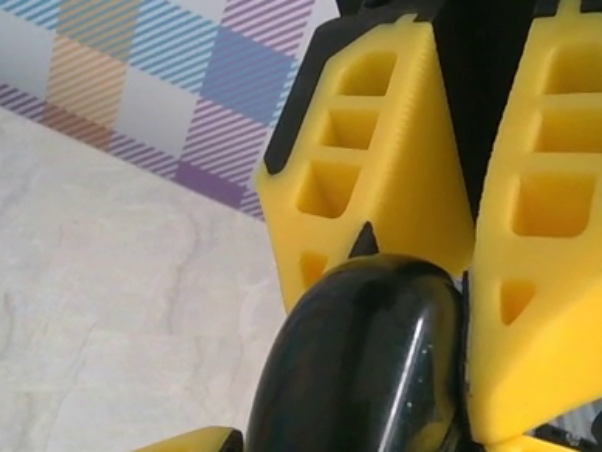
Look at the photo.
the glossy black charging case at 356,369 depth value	0.068 m
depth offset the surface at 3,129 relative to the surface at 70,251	0.111 m
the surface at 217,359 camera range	0.507 m
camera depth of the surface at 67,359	0.458 m
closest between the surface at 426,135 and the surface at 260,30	the surface at 426,135
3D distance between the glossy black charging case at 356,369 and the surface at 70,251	0.524 m
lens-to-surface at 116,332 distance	0.495 m
